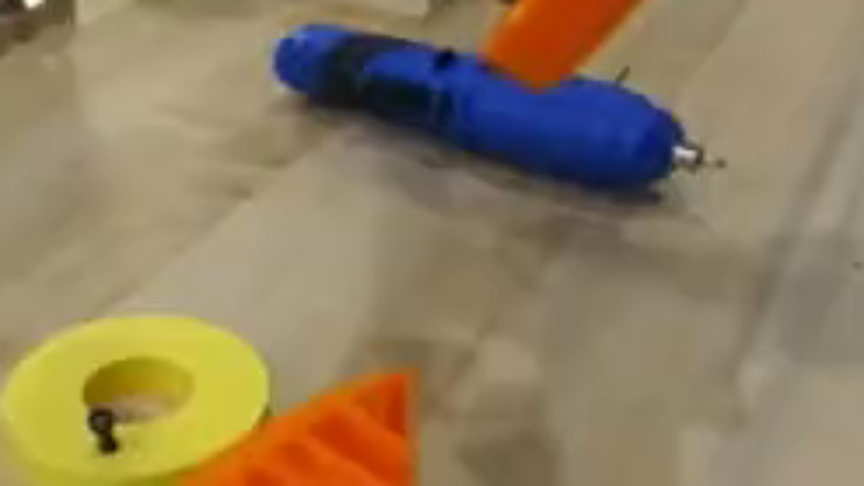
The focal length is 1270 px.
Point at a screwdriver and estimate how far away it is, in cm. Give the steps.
Pixel: (578, 134)
Endpoints: (278, 55), (709, 163)
Apparent size = √((709 − 278)² + (163 − 55)²) = 444 px
Actual size ≈ 21.7 cm
Depth = focal length × actual size / apparent size = 1270 × 21.7 / 444 = 62.1 cm
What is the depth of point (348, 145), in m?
0.613
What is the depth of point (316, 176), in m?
0.586
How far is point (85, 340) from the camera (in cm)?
45.2
